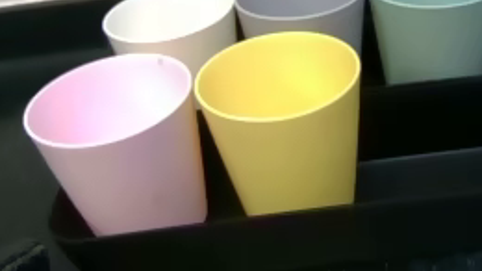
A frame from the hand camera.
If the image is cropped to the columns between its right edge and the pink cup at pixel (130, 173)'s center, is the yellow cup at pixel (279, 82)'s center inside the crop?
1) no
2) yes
2)
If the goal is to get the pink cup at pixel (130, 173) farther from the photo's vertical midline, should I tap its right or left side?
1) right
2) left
1)
